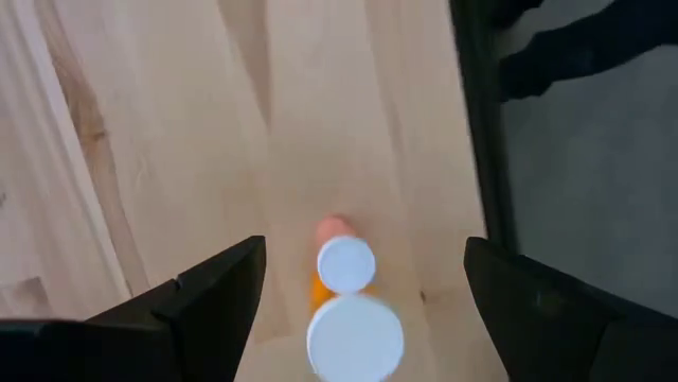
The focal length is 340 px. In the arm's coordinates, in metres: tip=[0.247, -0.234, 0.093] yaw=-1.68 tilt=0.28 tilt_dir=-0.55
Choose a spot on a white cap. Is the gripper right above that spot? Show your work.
White cap: pixel (354, 334)
Where the gripper would land: (336, 206)
Offset right in the picture ~ 0.002 m
Offset up in the picture ~ -0.053 m
Picture right, in the arm's axes = (cos(yaw), sin(yaw)) = (cos(-1.68), sin(-1.68)) = (-0.109, -0.994)
Picture up, in the arm's axes = (-sin(yaw), cos(yaw)) = (0.994, -0.109)
Move = offset right * picture right + offset up * picture up = 0.002 * (-0.109, -0.994) + (-0.053) * (0.994, -0.109) = (-0.053, 0.004) m
New position = tip + move = (0.247, -0.234) + (-0.053, 0.004) = (0.194, -0.230) m
Length of the move = sqrt((-0.053)**2 + 0.004**2) = 0.053 m
Lined up (within 0.02 m)? 0.053 >= 0.02, so no
